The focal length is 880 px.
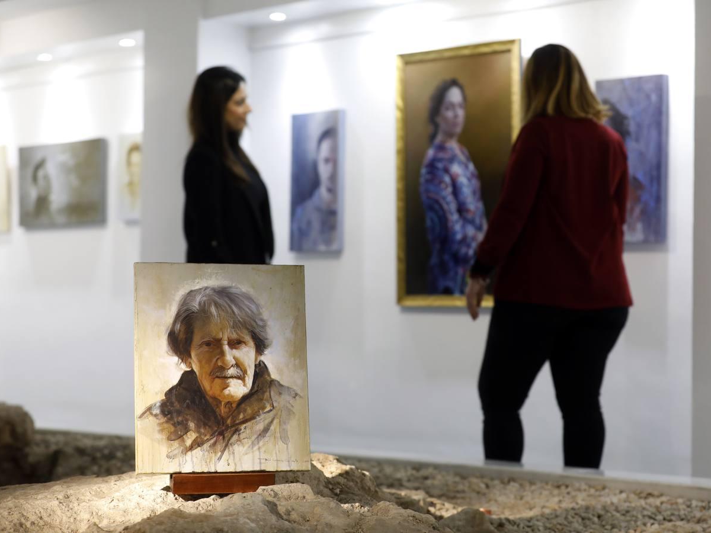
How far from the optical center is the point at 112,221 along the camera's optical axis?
7.66 metres

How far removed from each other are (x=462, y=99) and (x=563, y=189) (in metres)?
2.34

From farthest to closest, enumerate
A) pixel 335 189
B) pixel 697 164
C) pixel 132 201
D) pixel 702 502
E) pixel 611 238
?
1. pixel 132 201
2. pixel 335 189
3. pixel 697 164
4. pixel 611 238
5. pixel 702 502

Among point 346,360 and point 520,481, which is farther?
point 346,360

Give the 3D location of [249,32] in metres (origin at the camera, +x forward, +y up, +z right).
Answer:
(6.32, 1.67, -0.76)

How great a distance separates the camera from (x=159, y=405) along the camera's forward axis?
6.17ft

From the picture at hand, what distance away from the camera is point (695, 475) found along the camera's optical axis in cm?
411

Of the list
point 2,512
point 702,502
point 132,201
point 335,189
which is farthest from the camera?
point 132,201

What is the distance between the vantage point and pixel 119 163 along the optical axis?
753cm

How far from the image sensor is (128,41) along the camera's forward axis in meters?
6.63

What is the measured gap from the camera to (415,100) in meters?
5.63

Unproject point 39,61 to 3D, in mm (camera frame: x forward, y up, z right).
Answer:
(7795, 1800, -2778)

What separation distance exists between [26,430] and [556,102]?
2.39 m

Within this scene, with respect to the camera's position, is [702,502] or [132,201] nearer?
[702,502]

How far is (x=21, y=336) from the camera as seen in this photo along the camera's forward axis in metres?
8.24

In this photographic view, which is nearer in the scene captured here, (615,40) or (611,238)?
(611,238)

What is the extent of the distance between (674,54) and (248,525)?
4.17 m

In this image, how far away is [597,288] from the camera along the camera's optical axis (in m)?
3.20

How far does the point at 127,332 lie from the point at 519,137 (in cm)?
508

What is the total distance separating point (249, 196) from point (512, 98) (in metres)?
2.06

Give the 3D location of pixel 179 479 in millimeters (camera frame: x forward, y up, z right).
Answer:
(1888, -455, -376)

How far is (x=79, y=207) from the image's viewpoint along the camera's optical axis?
777 cm

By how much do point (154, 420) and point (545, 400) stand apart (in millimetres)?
3757
